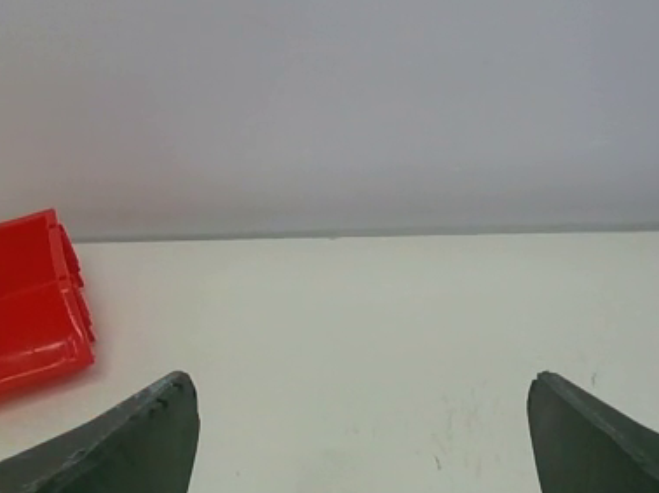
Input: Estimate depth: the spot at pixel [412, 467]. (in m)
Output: Close to 0.483 m.
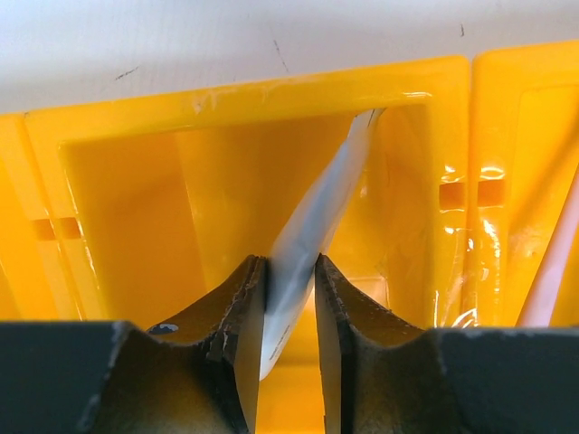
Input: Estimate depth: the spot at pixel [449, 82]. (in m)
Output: Close to 0.084 m.
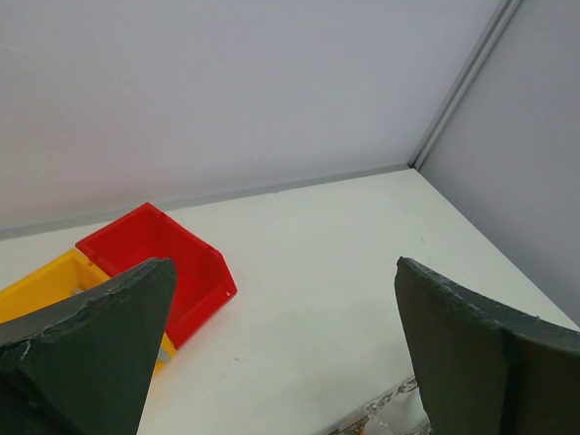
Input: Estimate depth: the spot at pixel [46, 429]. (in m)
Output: Close to 0.073 m.
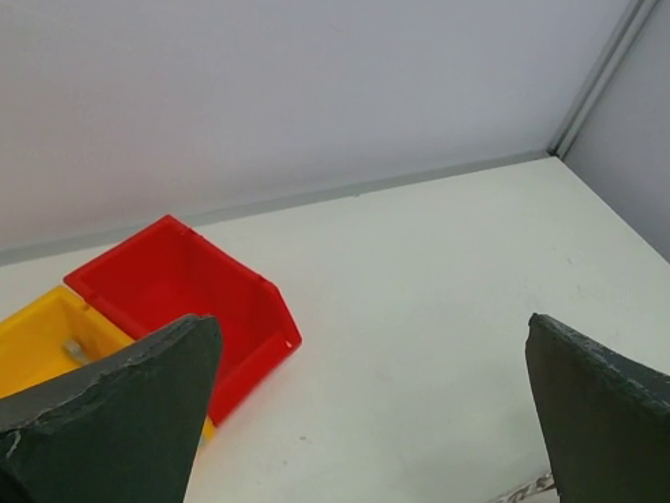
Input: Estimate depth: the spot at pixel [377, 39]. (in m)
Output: Close to 0.621 m.
